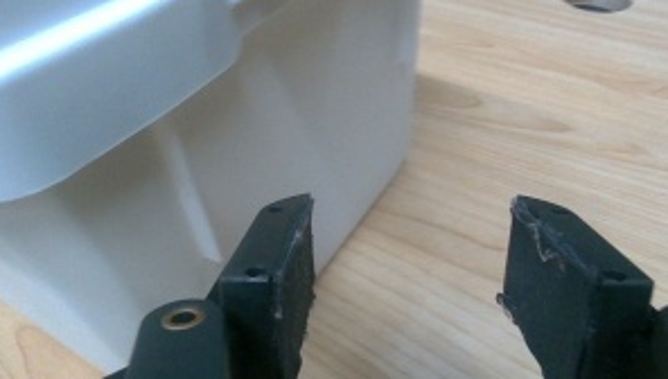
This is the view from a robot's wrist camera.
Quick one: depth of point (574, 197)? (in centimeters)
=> 22.0cm.
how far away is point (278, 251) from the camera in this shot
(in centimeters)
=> 7.9cm.
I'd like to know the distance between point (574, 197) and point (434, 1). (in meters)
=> 0.213m.
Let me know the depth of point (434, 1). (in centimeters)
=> 37.1cm.
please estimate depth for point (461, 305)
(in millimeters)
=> 185mm.
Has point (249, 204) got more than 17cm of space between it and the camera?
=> No.
